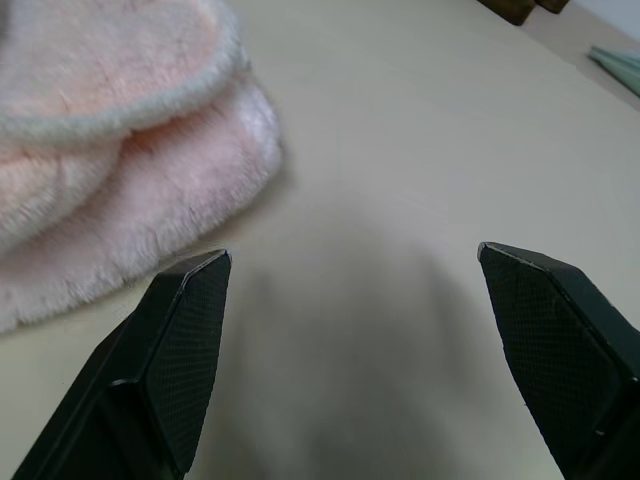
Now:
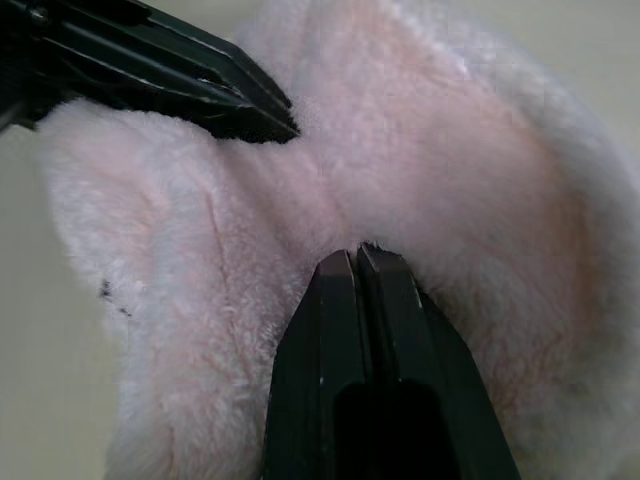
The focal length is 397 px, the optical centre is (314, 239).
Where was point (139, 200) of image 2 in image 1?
out of view
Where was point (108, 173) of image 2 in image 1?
out of view
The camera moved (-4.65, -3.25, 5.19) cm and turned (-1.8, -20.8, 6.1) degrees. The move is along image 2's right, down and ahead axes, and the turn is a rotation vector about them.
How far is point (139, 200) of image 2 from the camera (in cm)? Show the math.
Match in image 1: out of view, so can't triangulate
Estimated depth ≈ 8.8 cm
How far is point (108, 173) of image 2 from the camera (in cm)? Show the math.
Match in image 1: out of view, so can't triangulate
Estimated depth ≈ 9.2 cm
